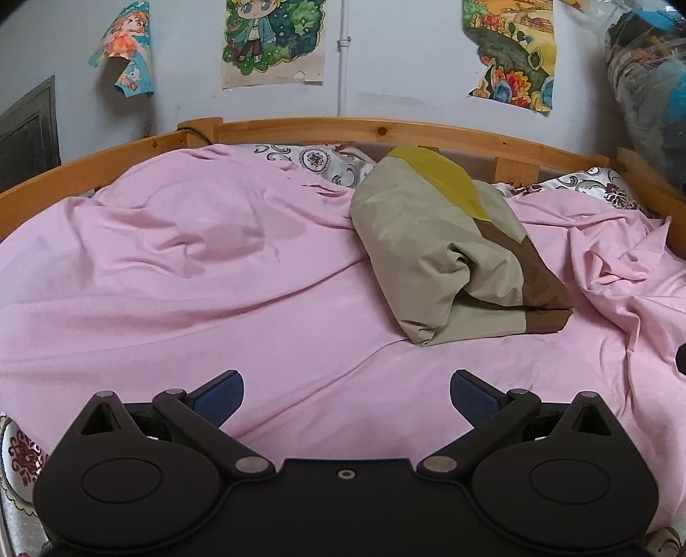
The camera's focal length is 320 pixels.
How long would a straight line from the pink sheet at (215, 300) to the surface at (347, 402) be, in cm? Approx. 15.6 centimeters
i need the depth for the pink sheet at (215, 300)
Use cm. Approx. 29.2 centimeters
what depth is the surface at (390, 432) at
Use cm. Approx. 23.5 centimeters
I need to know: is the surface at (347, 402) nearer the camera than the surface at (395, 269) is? Yes
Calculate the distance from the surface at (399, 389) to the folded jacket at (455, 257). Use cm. Approx. 12.9 centimeters
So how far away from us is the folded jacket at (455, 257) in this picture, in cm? Approx. 27.9 centimeters
